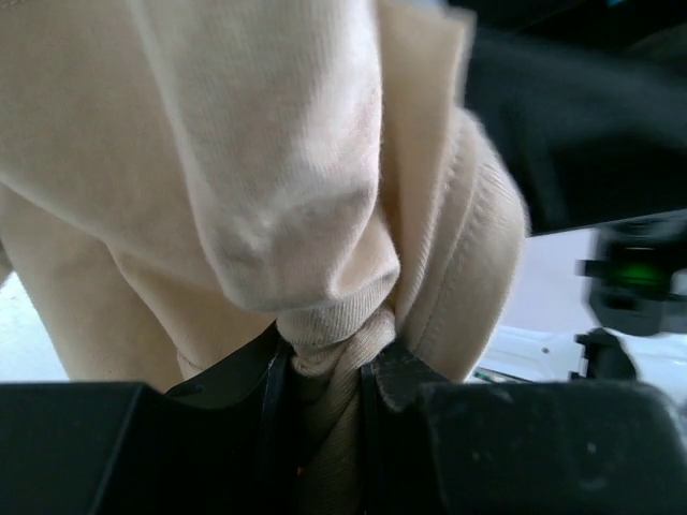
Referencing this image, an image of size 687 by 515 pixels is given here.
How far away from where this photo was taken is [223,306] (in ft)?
0.521

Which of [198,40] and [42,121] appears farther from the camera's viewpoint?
[42,121]

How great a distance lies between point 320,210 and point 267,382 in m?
0.037

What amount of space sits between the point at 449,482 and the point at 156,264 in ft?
0.493

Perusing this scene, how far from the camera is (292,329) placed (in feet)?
0.314

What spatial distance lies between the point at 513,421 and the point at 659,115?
119 mm

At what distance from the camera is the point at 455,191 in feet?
0.349

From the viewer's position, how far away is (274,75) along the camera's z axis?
7.9 centimetres

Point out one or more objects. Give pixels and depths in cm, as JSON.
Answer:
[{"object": "fabric", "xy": [290, 193], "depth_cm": 8.8}]

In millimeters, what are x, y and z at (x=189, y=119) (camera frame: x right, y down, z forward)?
(-32, -29, 84)

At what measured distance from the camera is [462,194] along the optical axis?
0.106 meters

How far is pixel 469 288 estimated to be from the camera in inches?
4.42

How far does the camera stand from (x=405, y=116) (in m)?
0.104

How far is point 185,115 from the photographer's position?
8.4 centimetres

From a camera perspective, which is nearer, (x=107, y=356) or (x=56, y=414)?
(x=56, y=414)

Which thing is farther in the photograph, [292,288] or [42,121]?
[42,121]

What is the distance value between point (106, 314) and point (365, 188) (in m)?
0.146

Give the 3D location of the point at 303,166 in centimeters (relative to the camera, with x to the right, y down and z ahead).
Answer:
(-0.9, -2.0, 8.6)
